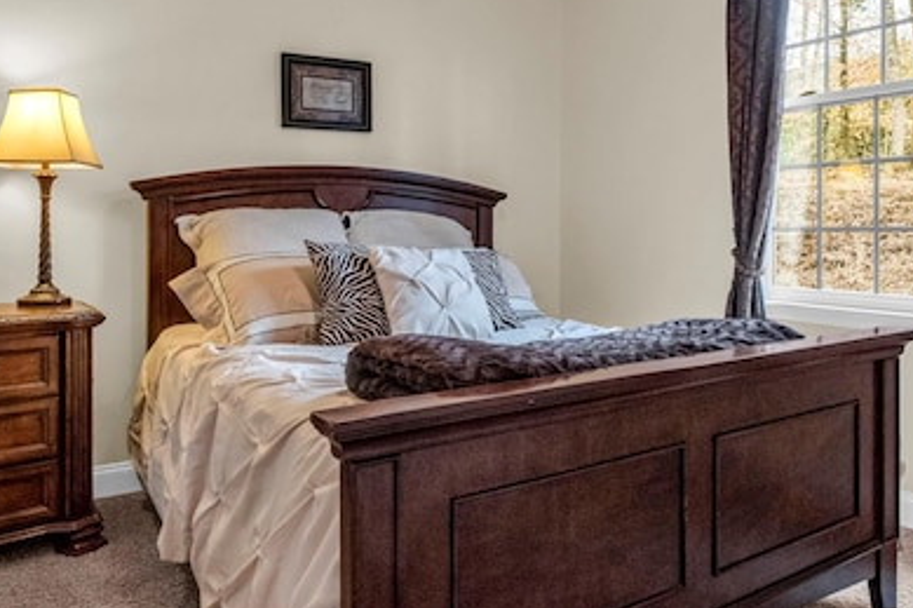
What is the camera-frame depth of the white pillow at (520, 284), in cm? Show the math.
Edge pixels: (500, 253), (527, 312)
Physical size parallel to the image plane ≈ 27.8 cm
Apparent size = √((527 − 500)² + (312 − 253)²) = 65 px
Focal length ≈ 790 px
Distance from the camera = focal length × physical size ÷ apparent size = 790 × 27.8 ÷ 65 = 337.9 cm
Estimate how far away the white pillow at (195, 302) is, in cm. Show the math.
Edge pixels: (181, 273), (219, 326)
Physical size parallel to the image plane ≈ 24.5 cm
Apparent size = √((219 − 181)² + (326 − 273)²) = 65 px
Distance from the camera = focal length × physical size ÷ apparent size = 790 × 24.5 ÷ 65 = 297.8 cm
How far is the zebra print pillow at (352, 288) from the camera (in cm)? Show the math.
Edge pixels: (346, 244), (346, 345)
Physical size parallel to the image plane ≈ 34.5 cm
Apparent size = 345 − 244 = 101 px
Distance from the camera = focal length × physical size ÷ apparent size = 790 × 34.5 ÷ 101 = 269.9 cm
